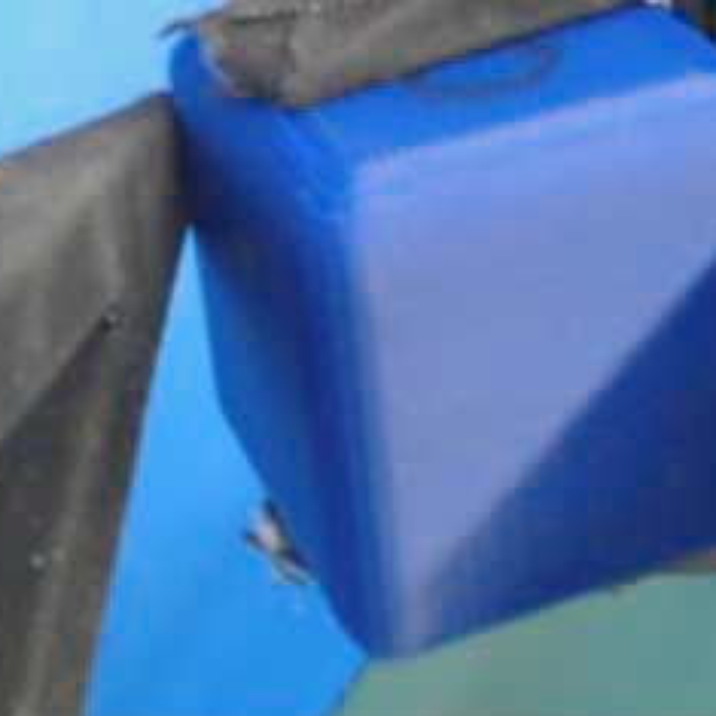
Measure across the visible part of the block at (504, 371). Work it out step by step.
Physical size ≈ 3.9 cm
Edge pixels: (476, 54), (526, 613)
Size in pixels = √((526 - 476)² + (613 - 54)²) = 561 px
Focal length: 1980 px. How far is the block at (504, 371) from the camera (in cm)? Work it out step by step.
Depth = focal length · physical size / size in pixels = 1980 · 3.9 / 561 = 13.8 cm
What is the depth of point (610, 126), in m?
0.129
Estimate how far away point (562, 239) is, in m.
0.129
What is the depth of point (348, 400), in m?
0.127
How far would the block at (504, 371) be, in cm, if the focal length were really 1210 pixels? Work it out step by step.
Depth = focal length · physical size / size in pixels = 1210 · 3.9 / 561 = 8.4 cm
